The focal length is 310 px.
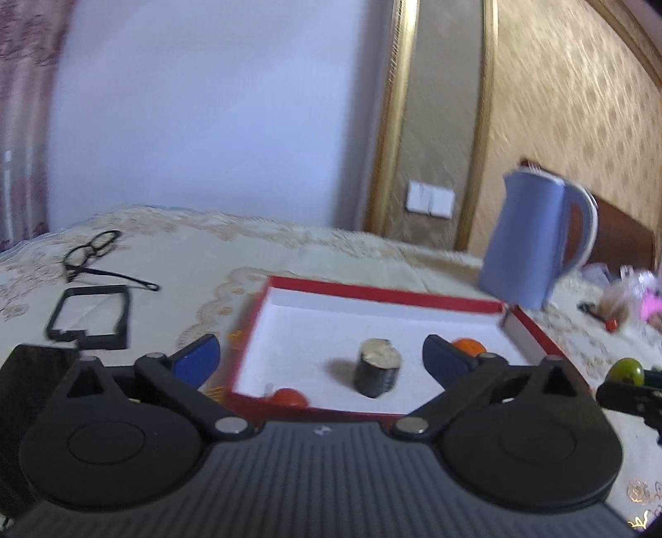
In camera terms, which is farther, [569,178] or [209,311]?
[569,178]

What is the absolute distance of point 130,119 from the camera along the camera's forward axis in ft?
2.670

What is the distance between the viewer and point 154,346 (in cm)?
23.8

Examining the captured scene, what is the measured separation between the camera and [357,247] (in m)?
0.617

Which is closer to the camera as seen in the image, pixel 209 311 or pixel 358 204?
pixel 209 311

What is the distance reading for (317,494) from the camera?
41 millimetres

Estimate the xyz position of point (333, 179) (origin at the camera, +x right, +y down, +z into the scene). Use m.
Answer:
(0.038, -0.273, 0.996)

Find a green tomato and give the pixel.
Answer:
(628, 371)

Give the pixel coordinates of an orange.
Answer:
[468, 344]

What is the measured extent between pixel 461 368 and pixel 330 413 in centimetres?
9.5

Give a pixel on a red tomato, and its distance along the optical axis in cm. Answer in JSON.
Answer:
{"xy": [288, 397], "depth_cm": 18.1}

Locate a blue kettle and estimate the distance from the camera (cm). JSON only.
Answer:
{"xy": [534, 244], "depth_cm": 42.2}

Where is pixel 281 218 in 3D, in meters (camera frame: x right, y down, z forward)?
(-0.135, -0.144, 1.010)

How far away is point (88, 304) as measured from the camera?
0.266m

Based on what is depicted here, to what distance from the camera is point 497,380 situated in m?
0.077

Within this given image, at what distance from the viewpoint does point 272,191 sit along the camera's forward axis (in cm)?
97.7

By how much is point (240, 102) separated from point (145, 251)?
65.5 cm

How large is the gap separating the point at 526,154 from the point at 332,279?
110.1cm

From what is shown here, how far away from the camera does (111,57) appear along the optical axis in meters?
0.714

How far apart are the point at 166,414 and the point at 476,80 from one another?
1190 mm

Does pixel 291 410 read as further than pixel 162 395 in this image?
Yes

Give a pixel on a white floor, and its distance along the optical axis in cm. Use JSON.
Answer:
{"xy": [372, 324], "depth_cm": 33.3}
